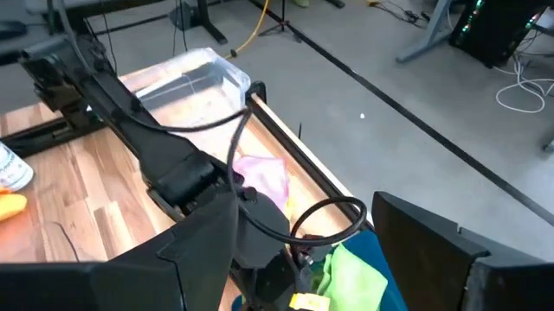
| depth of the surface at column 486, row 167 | 170 cm |
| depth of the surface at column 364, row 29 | 272 cm |
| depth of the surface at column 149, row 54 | 244 cm |
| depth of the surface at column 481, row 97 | 211 cm |
